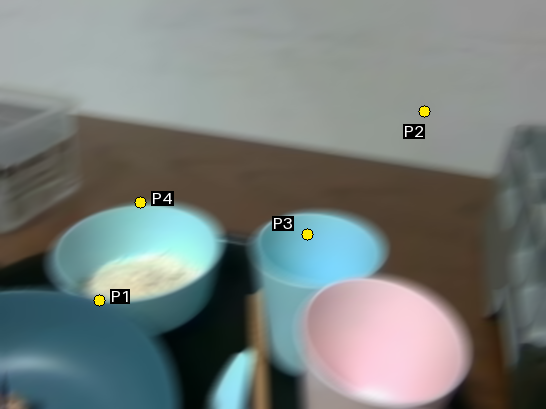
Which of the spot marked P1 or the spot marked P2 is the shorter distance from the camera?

spot marked P1

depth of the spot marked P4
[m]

0.513

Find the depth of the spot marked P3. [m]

0.324

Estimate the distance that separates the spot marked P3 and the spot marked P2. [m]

0.324

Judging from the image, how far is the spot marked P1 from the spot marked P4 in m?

0.226

